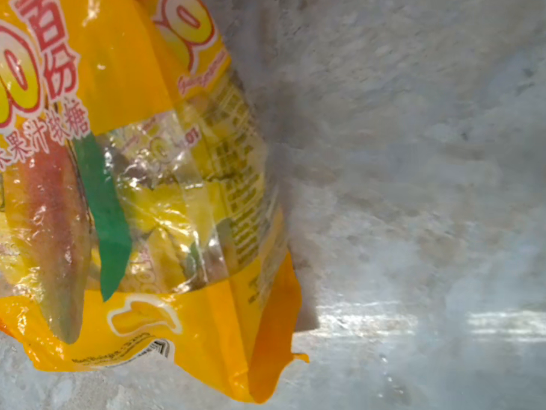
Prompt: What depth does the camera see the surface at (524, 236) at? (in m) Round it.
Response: 0.17

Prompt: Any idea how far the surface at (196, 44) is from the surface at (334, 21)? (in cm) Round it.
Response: 6

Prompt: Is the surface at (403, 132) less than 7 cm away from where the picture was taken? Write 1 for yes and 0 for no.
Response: 0

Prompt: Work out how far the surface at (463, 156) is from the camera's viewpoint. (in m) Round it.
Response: 0.17

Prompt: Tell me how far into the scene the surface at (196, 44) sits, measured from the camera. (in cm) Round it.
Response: 13

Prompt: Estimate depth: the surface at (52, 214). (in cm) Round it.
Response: 14

